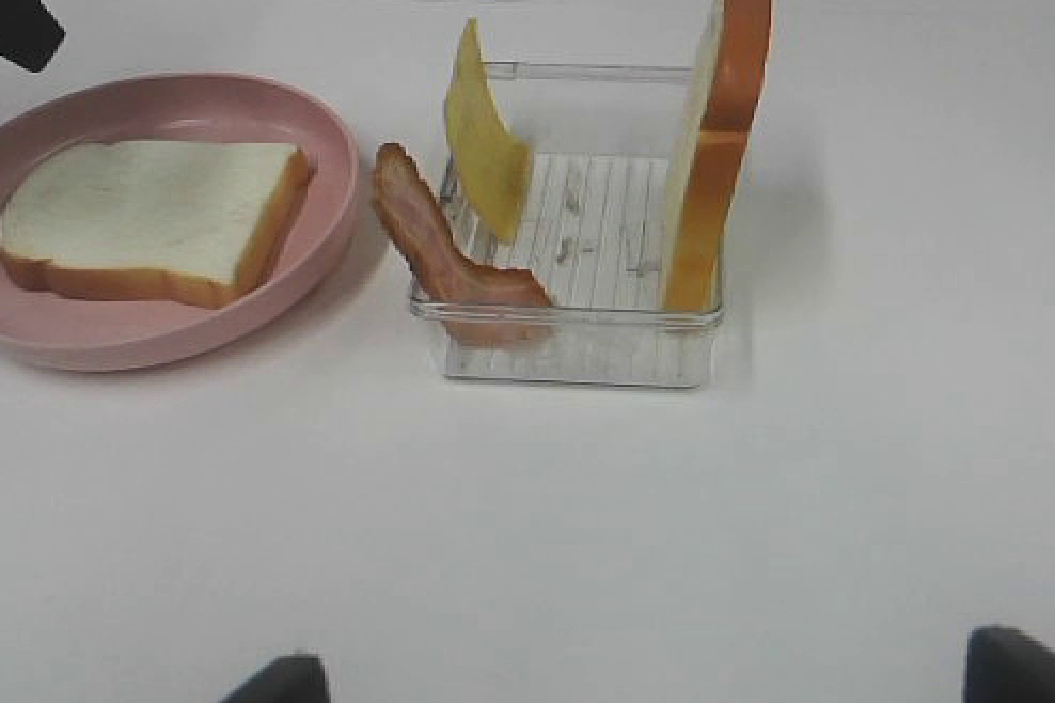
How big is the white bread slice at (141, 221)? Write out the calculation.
Physical size ≈ 13.5 cm
Endpoints: (1, 217), (285, 226)
Apparent size = sqrt((285 - 1)^2 + (226 - 217)^2) = 284 px
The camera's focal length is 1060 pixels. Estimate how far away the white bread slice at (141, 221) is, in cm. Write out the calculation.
Distance = focal length * physical size / apparent size = 1060 * 13.5 / 284 = 50.4 cm
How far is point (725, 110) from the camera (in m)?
0.41
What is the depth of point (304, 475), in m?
0.45
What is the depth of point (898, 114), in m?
0.61
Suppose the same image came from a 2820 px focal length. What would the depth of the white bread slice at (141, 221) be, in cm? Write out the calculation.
Distance = focal length * physical size / apparent size = 2820 * 13.5 / 284 = 134.0 cm
